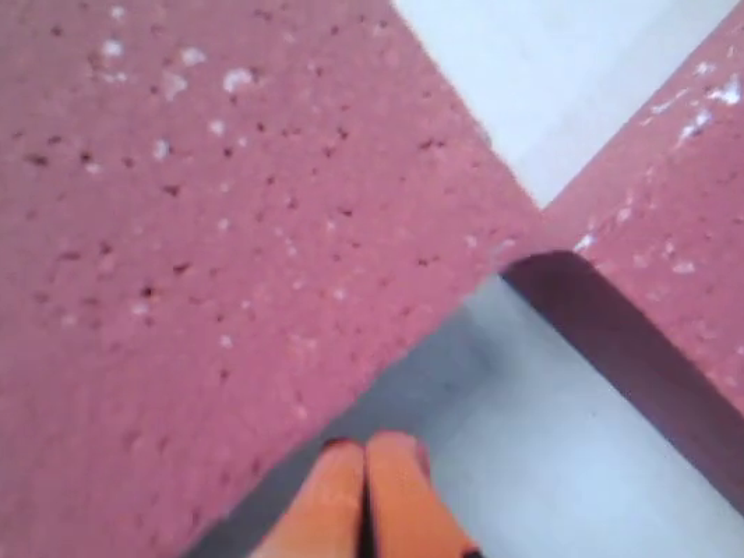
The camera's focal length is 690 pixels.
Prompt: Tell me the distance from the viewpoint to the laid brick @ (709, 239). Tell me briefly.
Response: 5 inches from the camera.

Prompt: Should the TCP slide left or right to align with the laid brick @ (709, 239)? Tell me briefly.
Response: Right, that's it.

